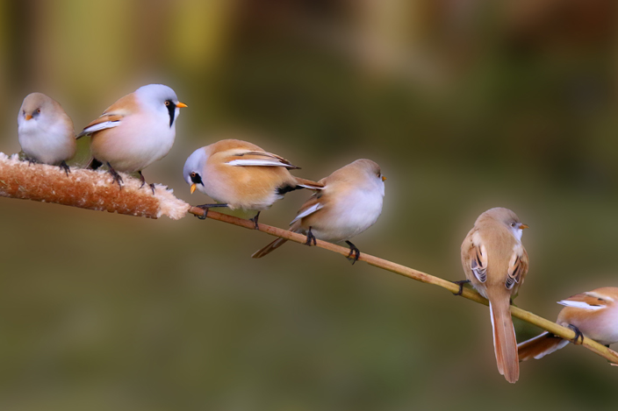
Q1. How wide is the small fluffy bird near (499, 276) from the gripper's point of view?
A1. approximately 5.9 centimetres

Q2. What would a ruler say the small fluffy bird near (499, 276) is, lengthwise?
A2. approximately 15.3 centimetres

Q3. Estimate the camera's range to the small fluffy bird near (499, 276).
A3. approximately 99.8 centimetres

